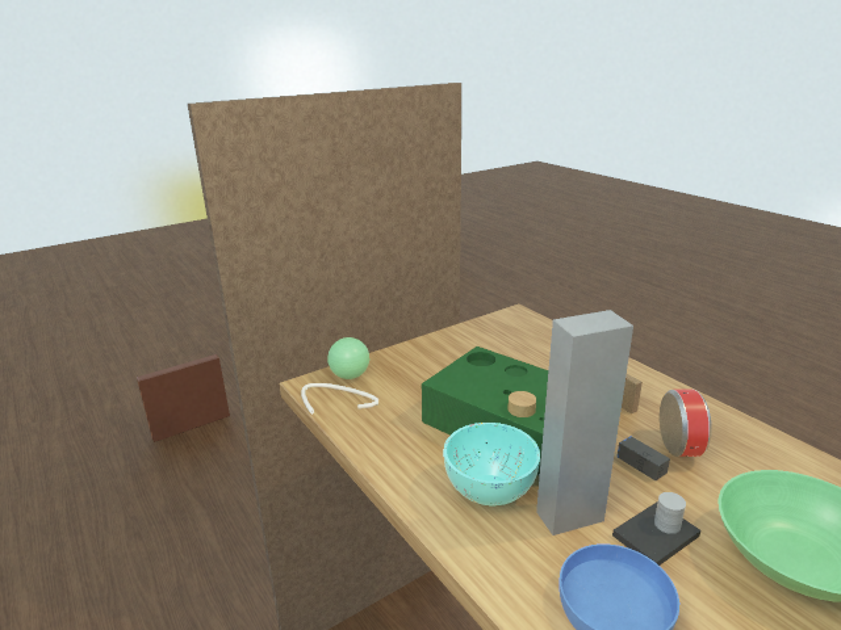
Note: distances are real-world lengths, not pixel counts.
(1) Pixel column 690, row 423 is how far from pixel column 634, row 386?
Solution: 12.3 cm
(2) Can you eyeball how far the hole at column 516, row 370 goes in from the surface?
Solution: 0.4 cm
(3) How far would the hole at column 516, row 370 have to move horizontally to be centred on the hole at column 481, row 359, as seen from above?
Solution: 5.8 cm
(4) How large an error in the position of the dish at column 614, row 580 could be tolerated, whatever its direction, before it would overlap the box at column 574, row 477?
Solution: 4.3 cm
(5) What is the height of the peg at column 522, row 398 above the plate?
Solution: 1.6 cm
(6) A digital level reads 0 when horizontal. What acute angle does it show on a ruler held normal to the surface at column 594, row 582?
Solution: 90°
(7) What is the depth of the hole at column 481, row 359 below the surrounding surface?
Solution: 1.4 cm
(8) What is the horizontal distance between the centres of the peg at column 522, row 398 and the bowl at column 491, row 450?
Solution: 8.9 cm
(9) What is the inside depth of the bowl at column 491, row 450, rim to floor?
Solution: 5.6 cm
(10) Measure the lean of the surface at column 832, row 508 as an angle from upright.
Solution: 36°
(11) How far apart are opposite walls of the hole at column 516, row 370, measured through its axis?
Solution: 3.2 cm
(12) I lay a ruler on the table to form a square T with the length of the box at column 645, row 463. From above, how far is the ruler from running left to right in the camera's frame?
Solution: 35°
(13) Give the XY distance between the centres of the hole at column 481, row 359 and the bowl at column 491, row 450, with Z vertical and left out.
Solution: 20.6 cm
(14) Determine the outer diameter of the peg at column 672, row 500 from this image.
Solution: 2.7 cm
